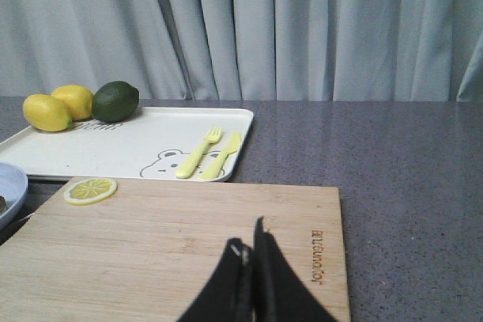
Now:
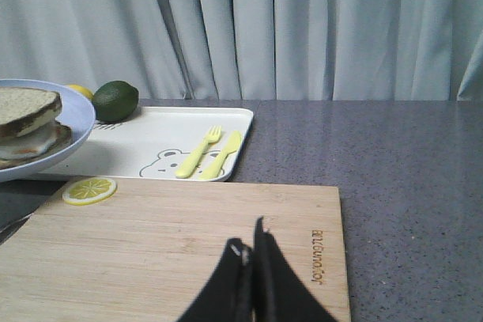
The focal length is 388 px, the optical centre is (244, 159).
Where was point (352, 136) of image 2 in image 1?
[352, 137]
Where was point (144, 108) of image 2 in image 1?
[144, 109]
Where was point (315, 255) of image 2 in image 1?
[314, 255]
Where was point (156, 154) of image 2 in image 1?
[157, 154]
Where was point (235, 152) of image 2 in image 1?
[235, 152]
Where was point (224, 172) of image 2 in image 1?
[225, 173]
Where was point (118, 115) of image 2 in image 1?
[118, 115]
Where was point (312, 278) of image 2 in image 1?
[312, 279]
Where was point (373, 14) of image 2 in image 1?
[373, 15]
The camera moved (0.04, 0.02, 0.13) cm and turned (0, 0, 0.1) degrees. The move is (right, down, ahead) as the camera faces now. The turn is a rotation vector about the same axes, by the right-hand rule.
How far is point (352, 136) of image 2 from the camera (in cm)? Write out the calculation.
Match in image 1: (352, 137)
Lens distortion: small
Without the rotation = (352, 137) rotated by (0, 0, -0.1) degrees = (352, 137)
Shift in y = 137 - 136 = 1 px, too small to triangulate
Depth ≈ 60.8 cm
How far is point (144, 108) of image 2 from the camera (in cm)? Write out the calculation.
Match in image 1: (144, 109)
Lens distortion: small
Without the rotation = (144, 109) rotated by (0, 0, -0.1) degrees = (144, 109)
Shift in y = 109 - 108 = 1 px, too small to triangulate
Depth ≈ 73.3 cm
